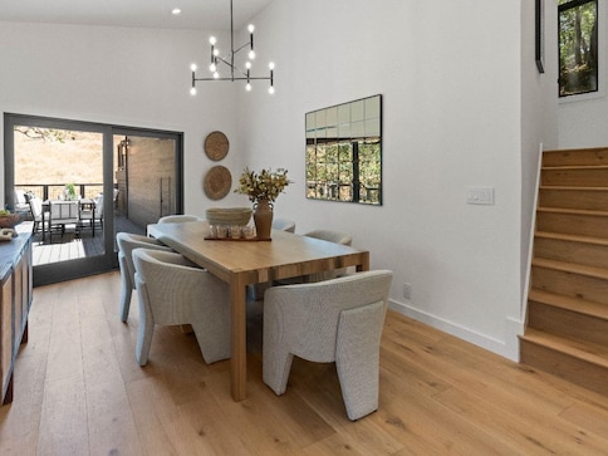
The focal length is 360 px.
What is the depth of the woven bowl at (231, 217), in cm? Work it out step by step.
Endpoints: (205, 216), (251, 216)
Physical span ≈ 37.7 cm
Apparent span = 251 − 205 = 46 px
Distance from the camera = focal length × physical span / apparent span = 360 × 37.7 / 46 = 295.0 cm
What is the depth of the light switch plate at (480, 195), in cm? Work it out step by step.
Endpoints: (466, 196), (494, 196)
Physical span ≈ 21.4 cm
Apparent span = 494 − 466 = 28 px
Distance from the camera = focal length × physical span / apparent span = 360 × 21.4 / 28 = 275.1 cm
